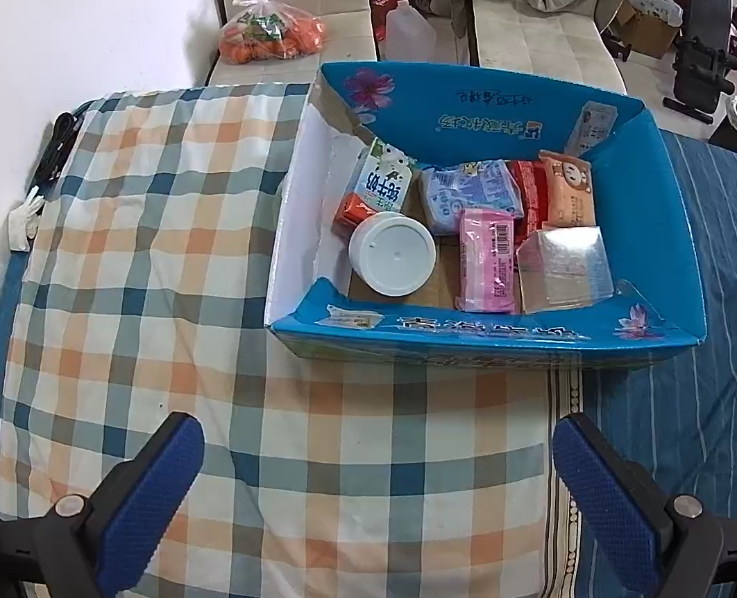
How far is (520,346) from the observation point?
0.261 metres

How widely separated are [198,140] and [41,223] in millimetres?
232

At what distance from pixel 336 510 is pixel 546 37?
1.138 meters

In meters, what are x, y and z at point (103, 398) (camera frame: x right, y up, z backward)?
(-0.259, -0.099, -0.353)

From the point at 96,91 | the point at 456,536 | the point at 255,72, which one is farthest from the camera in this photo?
the point at 255,72

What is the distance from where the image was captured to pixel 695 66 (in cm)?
113.5

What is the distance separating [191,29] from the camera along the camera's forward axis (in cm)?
79.1

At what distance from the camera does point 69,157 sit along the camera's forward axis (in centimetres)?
43.6

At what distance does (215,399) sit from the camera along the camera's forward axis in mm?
355

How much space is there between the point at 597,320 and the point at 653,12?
6.064ft

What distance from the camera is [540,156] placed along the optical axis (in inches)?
14.48

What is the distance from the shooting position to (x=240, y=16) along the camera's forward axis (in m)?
0.786

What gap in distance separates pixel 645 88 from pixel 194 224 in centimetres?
183.5

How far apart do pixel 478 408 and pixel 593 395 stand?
0.370 feet

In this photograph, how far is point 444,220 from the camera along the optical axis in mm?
372

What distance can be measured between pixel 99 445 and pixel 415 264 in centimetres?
34.5

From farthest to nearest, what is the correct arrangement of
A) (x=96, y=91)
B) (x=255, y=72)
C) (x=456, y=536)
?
1. (x=255, y=72)
2. (x=96, y=91)
3. (x=456, y=536)

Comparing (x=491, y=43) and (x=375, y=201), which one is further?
(x=491, y=43)

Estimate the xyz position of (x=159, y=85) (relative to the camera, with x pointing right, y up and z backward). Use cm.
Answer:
(-43.4, 43.8, -72.7)

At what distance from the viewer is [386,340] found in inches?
10.45

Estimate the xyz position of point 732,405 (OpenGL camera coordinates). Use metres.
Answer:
(0.395, -0.121, -0.328)

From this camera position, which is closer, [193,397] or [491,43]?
[193,397]

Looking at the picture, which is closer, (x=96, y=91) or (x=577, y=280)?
(x=577, y=280)
